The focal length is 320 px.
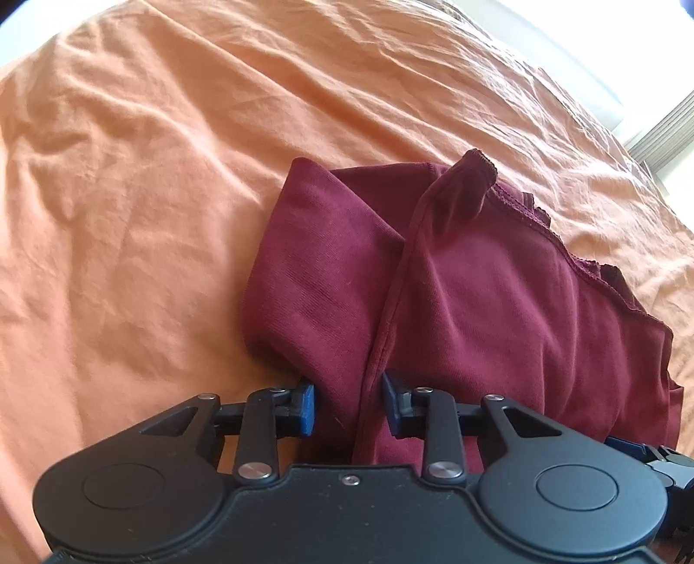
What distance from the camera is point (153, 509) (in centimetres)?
4.3

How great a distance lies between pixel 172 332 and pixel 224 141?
0.497 ft

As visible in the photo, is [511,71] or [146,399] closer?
[146,399]

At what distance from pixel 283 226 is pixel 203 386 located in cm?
9.2

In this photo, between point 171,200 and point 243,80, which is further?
point 243,80

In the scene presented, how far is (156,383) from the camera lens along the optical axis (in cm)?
13.7

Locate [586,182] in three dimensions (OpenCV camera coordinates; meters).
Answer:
(0.321, -0.160, 0.337)

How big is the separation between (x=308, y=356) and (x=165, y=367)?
7.4 cm

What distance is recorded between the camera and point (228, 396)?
5.75 inches

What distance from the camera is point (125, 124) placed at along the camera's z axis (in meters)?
0.17

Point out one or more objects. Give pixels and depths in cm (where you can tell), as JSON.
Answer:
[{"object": "window blind", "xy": [664, 135]}, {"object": "small maroon garment", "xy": [477, 295], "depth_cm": 19.6}, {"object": "wrinkled orange sheet", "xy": [152, 195], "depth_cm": 16.8}]

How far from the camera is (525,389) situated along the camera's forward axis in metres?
0.18

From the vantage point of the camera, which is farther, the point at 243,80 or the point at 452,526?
the point at 243,80

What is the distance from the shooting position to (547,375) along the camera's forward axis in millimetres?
202

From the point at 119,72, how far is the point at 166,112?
81 millimetres

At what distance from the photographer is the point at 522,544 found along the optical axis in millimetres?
37

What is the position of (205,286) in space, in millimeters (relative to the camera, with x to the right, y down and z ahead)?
(-78, -7, 162)

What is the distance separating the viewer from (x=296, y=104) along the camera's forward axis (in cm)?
23.6
